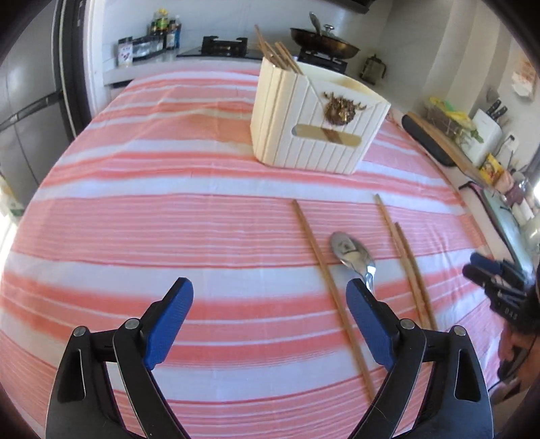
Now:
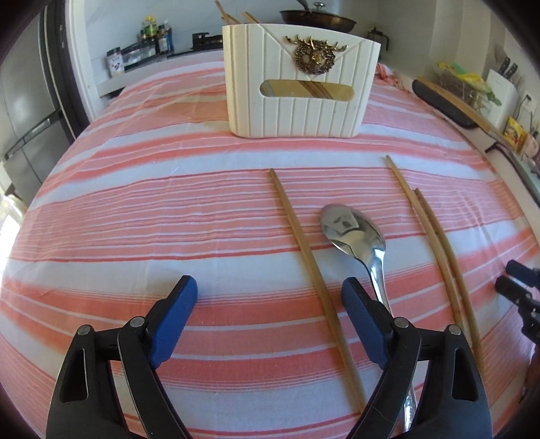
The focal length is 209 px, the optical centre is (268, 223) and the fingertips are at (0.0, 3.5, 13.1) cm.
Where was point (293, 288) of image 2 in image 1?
[317, 291]
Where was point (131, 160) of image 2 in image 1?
[163, 169]
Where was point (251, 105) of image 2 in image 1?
[281, 142]
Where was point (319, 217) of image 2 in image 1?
[329, 241]
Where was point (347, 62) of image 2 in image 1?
[362, 118]
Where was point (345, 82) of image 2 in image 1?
[357, 133]
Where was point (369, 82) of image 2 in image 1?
[374, 134]
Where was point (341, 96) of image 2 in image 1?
[350, 142]
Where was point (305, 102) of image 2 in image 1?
[323, 145]
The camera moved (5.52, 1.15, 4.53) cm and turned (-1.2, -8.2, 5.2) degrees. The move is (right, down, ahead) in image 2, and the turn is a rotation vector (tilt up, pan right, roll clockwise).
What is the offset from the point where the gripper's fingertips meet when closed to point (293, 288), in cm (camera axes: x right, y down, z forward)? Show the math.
Same point in image 1: (317, 291)
Lens distortion: too large to triangulate
Depth ≈ 11.6 cm
Right of the camera ≈ 1.5 cm
Down from the camera ≈ 3.8 cm
Offset = (right, down, depth) - fingertips = (1.5, 3.8, 11.6) - (0.0, 3.5, 13.1) = (1.5, 0.3, -1.5) cm
Would the fingertips close on that exact spot? yes
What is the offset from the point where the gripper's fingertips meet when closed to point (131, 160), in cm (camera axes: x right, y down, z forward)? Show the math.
Same point in image 1: (163, 169)
Lens distortion: too large to triangulate
Depth ≈ 18.9 cm
Right of the camera ≈ -15.2 cm
Down from the camera ≈ -7.1 cm
Offset = (right, down, depth) - fingertips = (-15.2, -7.1, 18.9) - (0.0, 3.5, 13.1) = (-15.2, -10.6, 5.8) cm
Would the fingertips close on that exact spot? no
